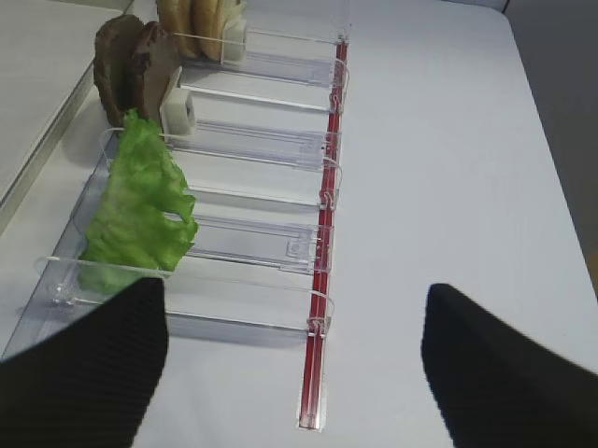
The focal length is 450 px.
Advance the TCP 40 centimeters along its approach direction: would it remain short of the red strip at x=323, y=280? Answer yes or no.
no
The red strip at x=323, y=280 sideways from the fingers: how far?
Around 1.7 centimeters to the right.
